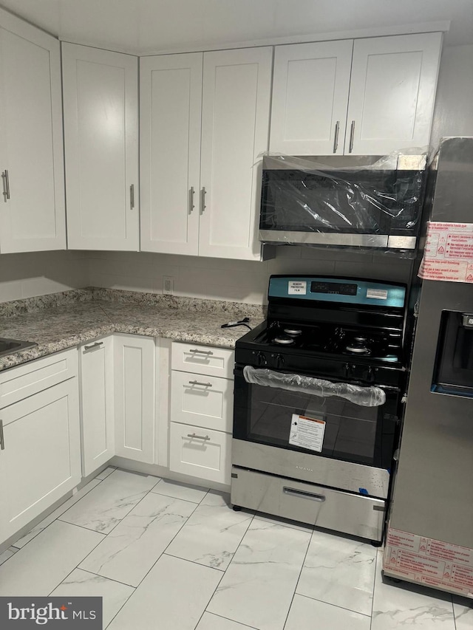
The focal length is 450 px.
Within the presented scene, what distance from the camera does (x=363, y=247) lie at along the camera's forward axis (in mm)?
2033

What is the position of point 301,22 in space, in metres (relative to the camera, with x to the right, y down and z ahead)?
(0.28, -1.26, 1.91)

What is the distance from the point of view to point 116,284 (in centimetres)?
298

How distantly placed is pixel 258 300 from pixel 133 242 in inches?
31.2

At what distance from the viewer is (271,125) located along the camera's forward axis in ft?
7.10

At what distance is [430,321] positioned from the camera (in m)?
1.62

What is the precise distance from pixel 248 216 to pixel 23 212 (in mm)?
1107

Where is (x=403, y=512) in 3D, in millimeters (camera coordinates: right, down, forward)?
(666, 785, 1771)

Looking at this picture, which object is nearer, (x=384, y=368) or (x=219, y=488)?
(x=384, y=368)

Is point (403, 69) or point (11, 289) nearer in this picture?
point (403, 69)

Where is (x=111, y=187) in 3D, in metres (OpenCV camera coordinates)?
(-0.69, -0.70, 2.45)

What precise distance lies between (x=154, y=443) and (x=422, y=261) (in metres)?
1.65

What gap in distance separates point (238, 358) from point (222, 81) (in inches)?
54.1

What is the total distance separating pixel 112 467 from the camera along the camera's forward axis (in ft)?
8.55

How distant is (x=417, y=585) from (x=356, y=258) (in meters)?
1.54

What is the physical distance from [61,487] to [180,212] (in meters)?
1.51

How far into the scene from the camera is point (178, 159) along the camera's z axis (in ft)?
7.74

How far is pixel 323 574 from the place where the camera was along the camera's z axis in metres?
1.87

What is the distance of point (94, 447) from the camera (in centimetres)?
234

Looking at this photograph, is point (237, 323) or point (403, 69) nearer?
point (403, 69)

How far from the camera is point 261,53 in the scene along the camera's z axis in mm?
2121
